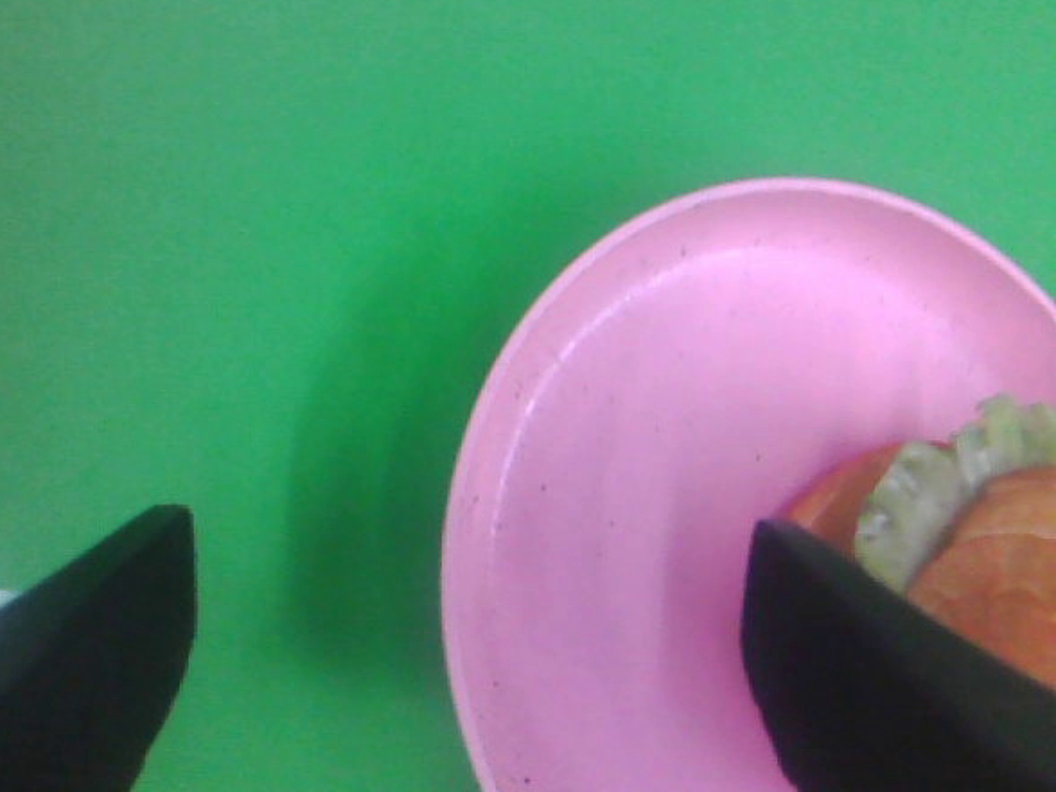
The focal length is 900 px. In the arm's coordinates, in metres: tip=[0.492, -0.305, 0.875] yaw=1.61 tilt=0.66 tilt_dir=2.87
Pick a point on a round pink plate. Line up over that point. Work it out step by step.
Round pink plate: pixel (661, 467)
Going straight down, the gripper lands at: (385, 614)
Error right in the picture ≈ 0.074 m
Error up in the picture ≈ 0.037 m
Picture right, in the arm's axes = (cos(yaw), sin(yaw)) = (cos(1.61), sin(1.61)) = (-0.039, 0.999)
Picture up, in the arm's axes = (-sin(yaw), cos(yaw)) = (-0.999, -0.039)
Move = error right · picture right + error up · picture up = 0.074 · (-0.039, 0.999) + 0.037 · (-0.999, -0.039) = (-0.040, 0.072) m
New position = tip + move = (0.492, -0.305) + (-0.040, 0.072) = (0.452, -0.233) m
Distance to move = √((-0.040)² + 0.072²) = 0.082 m
Lined up before moving (within 0.02 m)? 0.082 ≥ 0.02, so no
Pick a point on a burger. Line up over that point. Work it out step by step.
Burger: pixel (967, 530)
Going straight down, the gripper lands at: (385, 614)
Error right in the picture ≈ 0.121 m
Error up in the picture ≈ 0.018 m
Picture right, in the arm's axes = (cos(yaw), sin(yaw)) = (cos(1.61), sin(1.61)) = (-0.039, 0.999)
Picture up, in the arm's axes = (-sin(yaw), cos(yaw)) = (-0.999, -0.039)
Move = error right · picture right + error up · picture up = 0.121 · (-0.039, 0.999) + 0.018 · (-0.999, -0.039) = (-0.023, 0.120) m
New position = tip + move = (0.492, -0.305) + (-0.023, 0.120) = (0.469, -0.185) m
Distance to move = √((-0.023)² + 0.120²) = 0.122 m
Lined up before moving (within 0.02 m)? 0.122 ≥ 0.02, so no
